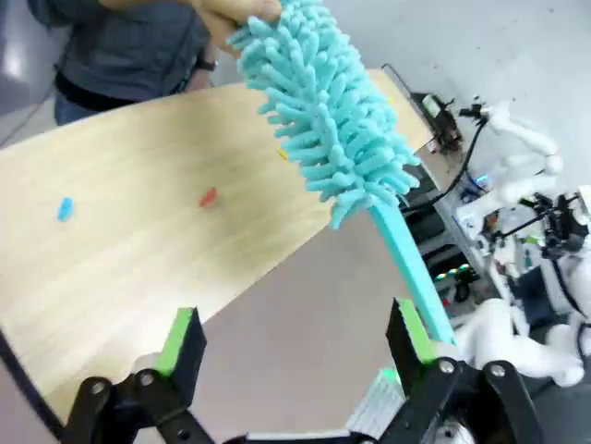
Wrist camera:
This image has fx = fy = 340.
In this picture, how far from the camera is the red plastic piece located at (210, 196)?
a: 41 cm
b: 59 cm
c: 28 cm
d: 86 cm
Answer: c
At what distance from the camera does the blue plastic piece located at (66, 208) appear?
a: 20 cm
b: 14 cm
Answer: a
